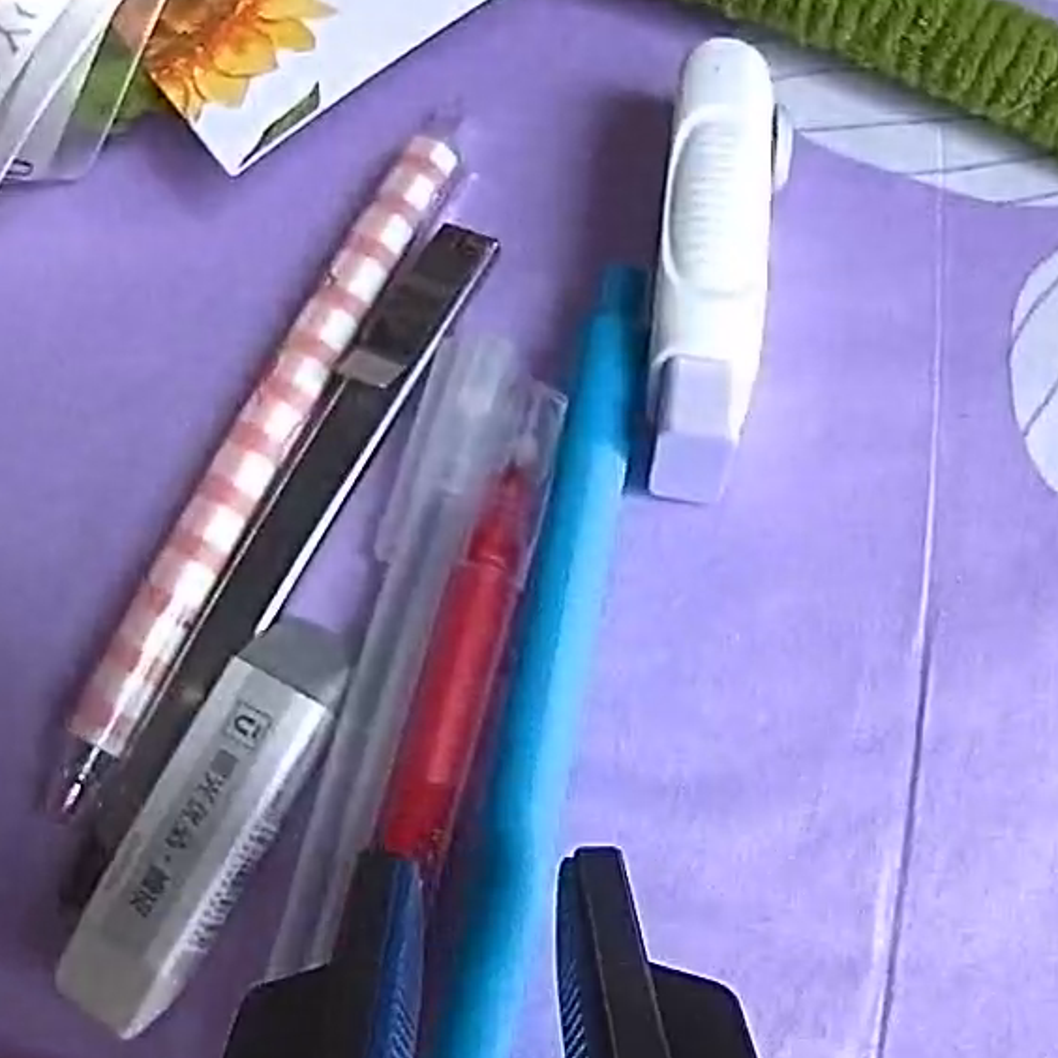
If this image had been mistakenly mirrored left-to-right, on which side of the white correction tape would the pink striped pen at (282, 430) appear, left or right?
right
If the blue pen at (543, 651) started tipping sideways toward the white correction tape, which side of the blue pen at (543, 651), left or right as the camera sees it, would need a brace?
right
Suppose the blue pen at (543, 651) is rotated so it points at the pink striped pen at (282, 430). Does it then point left or right in the camera's view?
left
If you stood beside the camera facing the same way as the lens, which side is the eraser on, left or right?
left
